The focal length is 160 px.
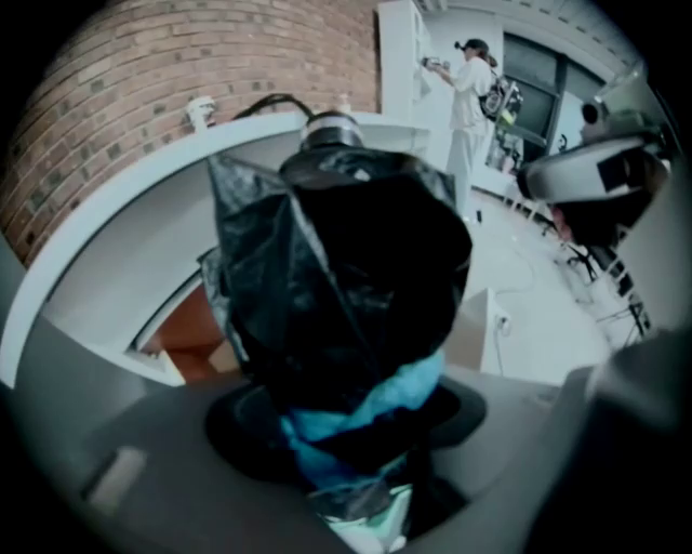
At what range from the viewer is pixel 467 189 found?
42.84 inches

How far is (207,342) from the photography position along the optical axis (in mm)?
179
